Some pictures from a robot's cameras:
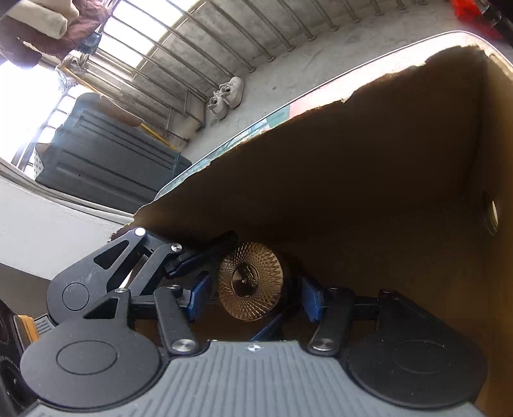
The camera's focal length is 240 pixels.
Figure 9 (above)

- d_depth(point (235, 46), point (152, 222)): 98.6 cm
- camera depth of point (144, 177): 105.2 cm
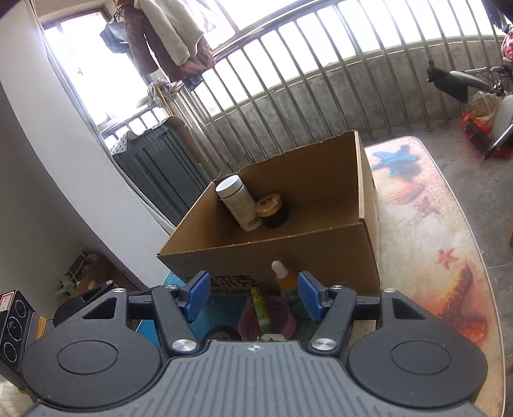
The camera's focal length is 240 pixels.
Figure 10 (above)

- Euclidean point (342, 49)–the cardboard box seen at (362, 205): 148.6 cm
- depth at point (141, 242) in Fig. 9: 13.9 cm
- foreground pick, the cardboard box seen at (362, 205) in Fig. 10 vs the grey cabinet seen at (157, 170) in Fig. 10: the cardboard box
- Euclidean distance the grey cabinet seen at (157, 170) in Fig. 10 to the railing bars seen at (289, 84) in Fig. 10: 105.3 cm
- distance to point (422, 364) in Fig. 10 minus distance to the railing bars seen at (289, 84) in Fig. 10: -142.4 cm
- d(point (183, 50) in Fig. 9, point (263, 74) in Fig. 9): 54.8 cm
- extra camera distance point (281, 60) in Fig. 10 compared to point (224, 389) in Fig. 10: 130.7 cm
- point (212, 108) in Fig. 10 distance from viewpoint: 186.1 cm
